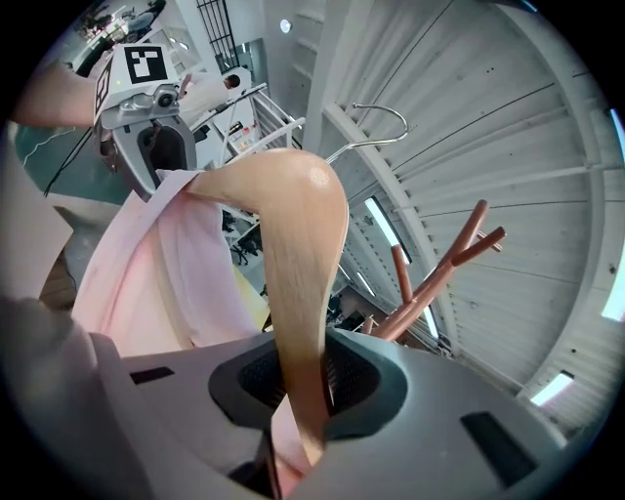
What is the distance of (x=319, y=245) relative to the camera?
6.6 cm

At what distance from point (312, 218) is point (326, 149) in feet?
9.71

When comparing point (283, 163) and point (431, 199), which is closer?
point (283, 163)

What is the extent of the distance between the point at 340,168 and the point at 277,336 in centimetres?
294.9

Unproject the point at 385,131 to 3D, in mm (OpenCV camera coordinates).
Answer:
(799, -1318, 1273)

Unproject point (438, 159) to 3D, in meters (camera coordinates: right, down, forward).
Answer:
(1.185, -0.857, 1.006)

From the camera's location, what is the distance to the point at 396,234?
1879 mm

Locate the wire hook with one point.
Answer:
[392,140]

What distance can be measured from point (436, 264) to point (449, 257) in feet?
7.58

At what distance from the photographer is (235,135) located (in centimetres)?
91.6

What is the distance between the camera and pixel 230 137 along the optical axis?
2.927ft

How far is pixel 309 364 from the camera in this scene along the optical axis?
0.07 meters

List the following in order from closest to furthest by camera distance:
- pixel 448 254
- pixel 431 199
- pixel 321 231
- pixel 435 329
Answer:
1. pixel 321 231
2. pixel 448 254
3. pixel 431 199
4. pixel 435 329

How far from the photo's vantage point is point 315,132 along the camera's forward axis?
193.1 cm

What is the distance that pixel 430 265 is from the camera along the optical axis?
1.82 m

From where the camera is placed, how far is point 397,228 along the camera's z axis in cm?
226.2

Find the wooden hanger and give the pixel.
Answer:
(305, 255)

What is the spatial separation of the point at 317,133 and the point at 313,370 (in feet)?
8.68

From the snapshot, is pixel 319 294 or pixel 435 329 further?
pixel 435 329
